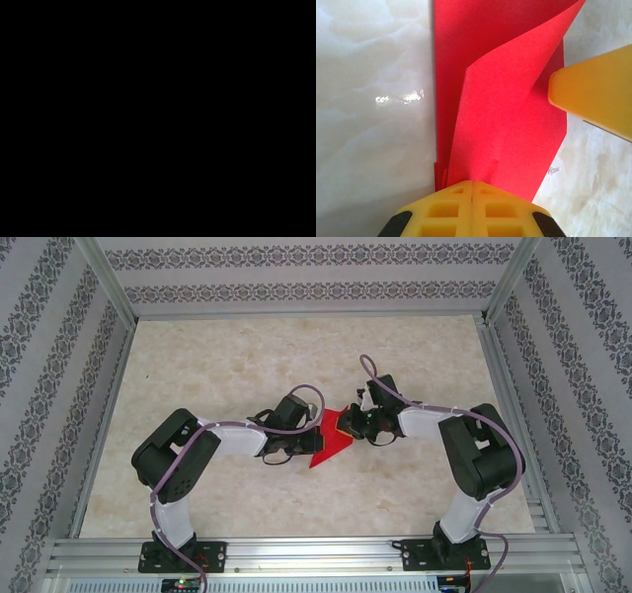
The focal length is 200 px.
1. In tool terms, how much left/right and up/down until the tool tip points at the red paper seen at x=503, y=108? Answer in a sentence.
To aim the arm at the red paper seen at x=503, y=108, jog it 17 mm right and 31 mm up.
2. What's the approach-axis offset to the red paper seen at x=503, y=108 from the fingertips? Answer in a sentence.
The gripper's remaining advance to be level with the red paper seen at x=503, y=108 is 29 mm.
